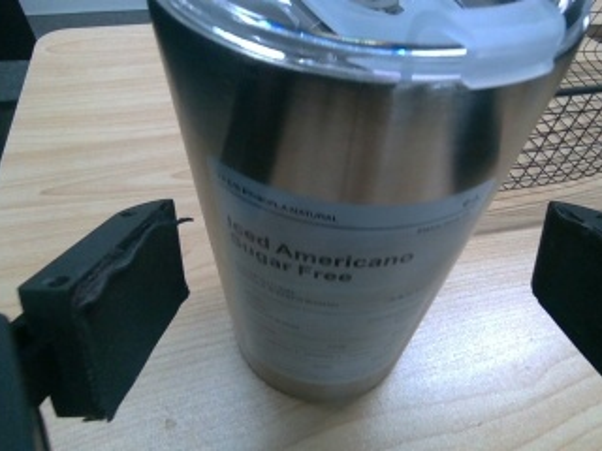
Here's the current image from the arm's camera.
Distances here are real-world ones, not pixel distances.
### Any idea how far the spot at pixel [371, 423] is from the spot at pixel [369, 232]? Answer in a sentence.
The 3D distance between the spot at pixel [371, 423] and the spot at pixel [369, 232] comes to 5.1 inches.

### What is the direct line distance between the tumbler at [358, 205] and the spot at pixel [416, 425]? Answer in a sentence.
As the crow flies, the tumbler at [358, 205] to the spot at pixel [416, 425] is 5.6 inches.

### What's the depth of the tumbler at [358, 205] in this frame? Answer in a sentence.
Seen from the camera, the tumbler at [358, 205] lies at a depth of 3.0 inches.

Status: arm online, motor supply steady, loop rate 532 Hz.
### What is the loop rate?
The loop rate is 532 Hz.

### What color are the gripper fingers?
Black

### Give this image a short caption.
Steel tumbler between gripper fingers

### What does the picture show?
A metallic tumbler with a clear lid and printed text stands on a light wood-grain surface between two dark gripper fingers, with black wire mesh behind it.

